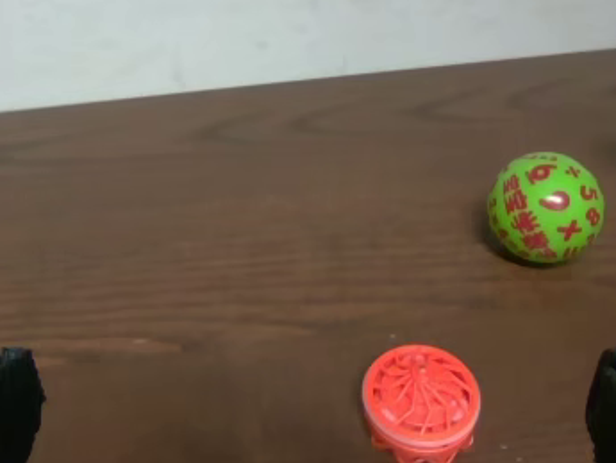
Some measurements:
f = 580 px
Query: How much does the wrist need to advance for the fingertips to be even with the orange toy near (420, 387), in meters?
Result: 0.121
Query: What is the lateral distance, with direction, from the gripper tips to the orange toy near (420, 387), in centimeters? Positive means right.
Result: 5.3
